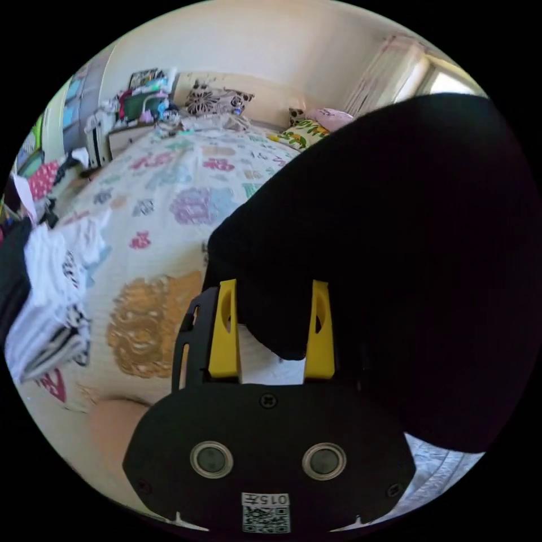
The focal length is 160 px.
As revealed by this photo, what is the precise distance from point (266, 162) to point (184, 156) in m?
0.473

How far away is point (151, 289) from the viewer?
0.950 ft

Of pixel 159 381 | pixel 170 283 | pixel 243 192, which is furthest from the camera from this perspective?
pixel 243 192

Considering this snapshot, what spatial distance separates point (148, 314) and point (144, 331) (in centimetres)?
3.7

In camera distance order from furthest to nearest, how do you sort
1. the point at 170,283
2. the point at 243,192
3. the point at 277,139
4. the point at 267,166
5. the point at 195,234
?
the point at 277,139 → the point at 267,166 → the point at 243,192 → the point at 195,234 → the point at 170,283

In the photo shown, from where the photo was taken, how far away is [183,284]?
12.93 inches

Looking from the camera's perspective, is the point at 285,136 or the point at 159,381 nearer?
the point at 159,381

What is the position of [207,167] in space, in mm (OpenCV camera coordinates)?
(-321, -517, 611)

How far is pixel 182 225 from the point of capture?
402 millimetres

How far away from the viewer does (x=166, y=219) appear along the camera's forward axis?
1.283 feet

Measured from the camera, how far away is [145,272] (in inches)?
11.87

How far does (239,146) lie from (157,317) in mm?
1205

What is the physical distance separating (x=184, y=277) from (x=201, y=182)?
432 mm

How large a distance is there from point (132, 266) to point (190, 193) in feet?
1.087

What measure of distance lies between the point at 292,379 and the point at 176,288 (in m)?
0.331

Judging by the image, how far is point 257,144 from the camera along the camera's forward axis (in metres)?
1.054

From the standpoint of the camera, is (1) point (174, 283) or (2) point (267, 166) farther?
(2) point (267, 166)

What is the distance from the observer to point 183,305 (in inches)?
12.03

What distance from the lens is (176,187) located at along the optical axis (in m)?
0.469

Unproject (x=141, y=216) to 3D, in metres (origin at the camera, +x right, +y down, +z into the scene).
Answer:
(-0.406, -0.182, 0.362)

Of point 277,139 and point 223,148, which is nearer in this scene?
point 223,148

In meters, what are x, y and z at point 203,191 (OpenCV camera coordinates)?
(-0.265, -0.315, 0.506)

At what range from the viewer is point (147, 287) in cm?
28.9
